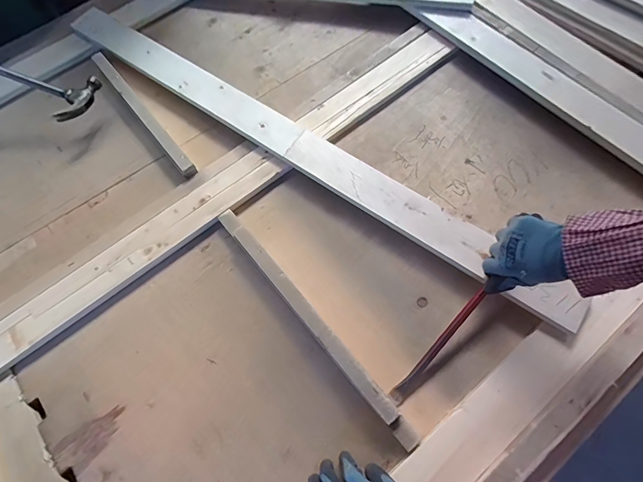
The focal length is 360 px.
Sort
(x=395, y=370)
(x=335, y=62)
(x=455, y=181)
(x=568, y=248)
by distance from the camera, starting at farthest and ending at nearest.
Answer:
1. (x=335, y=62)
2. (x=455, y=181)
3. (x=395, y=370)
4. (x=568, y=248)

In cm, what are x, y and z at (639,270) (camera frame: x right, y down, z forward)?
(30.9, 2.9, 35.6)

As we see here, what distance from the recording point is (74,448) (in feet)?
1.631

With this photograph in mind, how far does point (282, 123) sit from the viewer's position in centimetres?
65.0

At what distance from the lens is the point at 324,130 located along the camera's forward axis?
675mm

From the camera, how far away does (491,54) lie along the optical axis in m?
0.698

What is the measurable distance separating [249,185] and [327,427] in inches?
15.78

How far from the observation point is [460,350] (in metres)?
0.532

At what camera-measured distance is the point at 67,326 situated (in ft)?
1.831

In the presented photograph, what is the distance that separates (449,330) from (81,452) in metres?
0.546

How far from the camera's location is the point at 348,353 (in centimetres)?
50.0

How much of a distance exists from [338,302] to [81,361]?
405mm

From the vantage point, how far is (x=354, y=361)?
1.625 feet

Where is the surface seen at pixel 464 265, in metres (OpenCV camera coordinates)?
(0.214, 0.038, 0.546)

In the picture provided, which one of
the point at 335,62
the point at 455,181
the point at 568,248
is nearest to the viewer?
the point at 568,248

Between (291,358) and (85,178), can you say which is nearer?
(291,358)

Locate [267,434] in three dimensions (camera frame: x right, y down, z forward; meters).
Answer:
(-0.075, 0.268, 0.497)

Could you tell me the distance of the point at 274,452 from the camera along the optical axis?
0.489m

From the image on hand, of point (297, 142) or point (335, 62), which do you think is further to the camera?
point (335, 62)

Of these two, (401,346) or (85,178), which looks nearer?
(401,346)

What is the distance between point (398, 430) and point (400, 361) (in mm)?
91

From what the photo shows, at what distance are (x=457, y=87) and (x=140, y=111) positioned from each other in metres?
0.617

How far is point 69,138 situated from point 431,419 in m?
0.806
